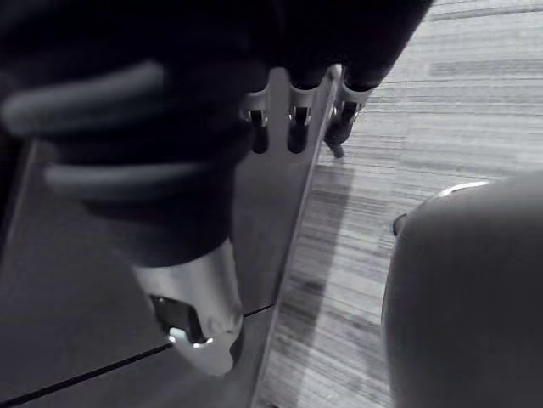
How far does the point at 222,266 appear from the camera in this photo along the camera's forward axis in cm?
6.3

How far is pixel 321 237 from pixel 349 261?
0.09 metres

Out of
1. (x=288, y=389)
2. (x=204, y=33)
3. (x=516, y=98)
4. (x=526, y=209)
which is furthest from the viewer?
(x=288, y=389)

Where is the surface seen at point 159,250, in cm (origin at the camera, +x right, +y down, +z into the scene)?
(-2.2, 0.8, 5.4)

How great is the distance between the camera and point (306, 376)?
63.0cm

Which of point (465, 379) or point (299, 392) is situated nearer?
point (465, 379)

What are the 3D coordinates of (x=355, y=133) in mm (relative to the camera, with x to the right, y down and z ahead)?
(229, -200, 642)

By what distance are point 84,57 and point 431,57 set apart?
2.514ft

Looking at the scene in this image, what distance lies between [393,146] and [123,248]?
0.66 m

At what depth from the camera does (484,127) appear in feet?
1.73

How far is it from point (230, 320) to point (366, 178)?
617mm

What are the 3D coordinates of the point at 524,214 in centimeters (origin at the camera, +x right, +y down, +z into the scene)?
(16.5, 0.1, 15.9)

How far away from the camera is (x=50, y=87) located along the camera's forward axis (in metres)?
0.04

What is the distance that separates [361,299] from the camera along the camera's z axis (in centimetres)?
60.2

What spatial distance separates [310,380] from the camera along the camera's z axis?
625 mm

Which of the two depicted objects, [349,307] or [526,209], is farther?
[349,307]

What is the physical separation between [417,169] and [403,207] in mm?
91

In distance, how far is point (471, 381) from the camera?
159 millimetres

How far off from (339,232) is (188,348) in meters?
0.60

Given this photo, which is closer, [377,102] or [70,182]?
[70,182]

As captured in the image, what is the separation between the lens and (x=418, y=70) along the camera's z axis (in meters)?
0.60

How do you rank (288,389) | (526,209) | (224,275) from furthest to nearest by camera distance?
(288,389) > (526,209) > (224,275)

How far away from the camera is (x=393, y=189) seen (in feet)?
1.95
